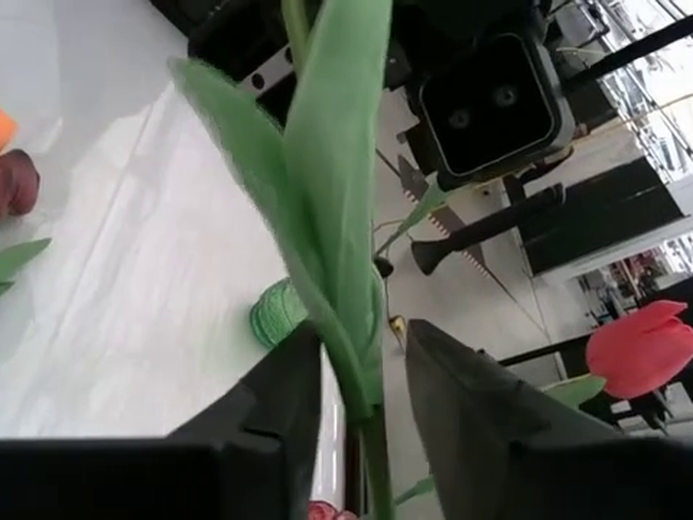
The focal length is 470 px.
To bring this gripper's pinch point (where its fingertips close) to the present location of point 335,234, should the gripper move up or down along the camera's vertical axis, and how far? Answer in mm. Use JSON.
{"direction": "up", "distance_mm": 24}

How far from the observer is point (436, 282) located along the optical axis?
3.521 m

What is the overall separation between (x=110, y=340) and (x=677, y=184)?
5.675 meters

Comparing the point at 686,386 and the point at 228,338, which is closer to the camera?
the point at 228,338

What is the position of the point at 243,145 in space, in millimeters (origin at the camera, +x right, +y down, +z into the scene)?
(-19, -21, 86)

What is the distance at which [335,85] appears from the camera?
8.6 centimetres

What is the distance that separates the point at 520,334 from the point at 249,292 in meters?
4.457

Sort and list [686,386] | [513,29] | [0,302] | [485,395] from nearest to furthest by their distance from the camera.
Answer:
[485,395], [513,29], [0,302], [686,386]

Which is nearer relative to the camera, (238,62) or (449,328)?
(238,62)

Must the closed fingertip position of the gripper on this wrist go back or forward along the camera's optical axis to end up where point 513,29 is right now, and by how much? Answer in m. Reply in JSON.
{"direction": "forward", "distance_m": 0.051}

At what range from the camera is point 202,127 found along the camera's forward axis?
0.548 m

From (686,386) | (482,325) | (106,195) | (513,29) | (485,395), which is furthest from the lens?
(482,325)

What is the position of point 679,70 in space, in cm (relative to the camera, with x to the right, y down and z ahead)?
(320.6, -183.5, 465.3)

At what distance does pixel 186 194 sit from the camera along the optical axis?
0.482 meters

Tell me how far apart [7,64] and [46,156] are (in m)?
0.087

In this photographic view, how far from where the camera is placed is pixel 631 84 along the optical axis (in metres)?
4.885

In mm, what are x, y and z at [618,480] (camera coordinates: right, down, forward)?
(24, 19, 42)

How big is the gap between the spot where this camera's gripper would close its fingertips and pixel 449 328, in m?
3.341

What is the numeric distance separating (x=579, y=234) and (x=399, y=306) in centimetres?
339.9

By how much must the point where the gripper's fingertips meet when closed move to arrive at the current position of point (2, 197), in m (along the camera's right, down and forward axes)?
(-0.231, -0.060, 0.182)

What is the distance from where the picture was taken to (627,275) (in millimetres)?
5241

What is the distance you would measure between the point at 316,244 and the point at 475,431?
0.136ft

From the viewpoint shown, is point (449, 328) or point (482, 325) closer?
point (449, 328)

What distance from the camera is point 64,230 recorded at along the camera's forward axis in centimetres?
35.3

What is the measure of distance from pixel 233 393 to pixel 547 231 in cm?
594.5

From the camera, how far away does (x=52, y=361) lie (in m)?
0.309

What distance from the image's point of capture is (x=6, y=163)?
302 mm
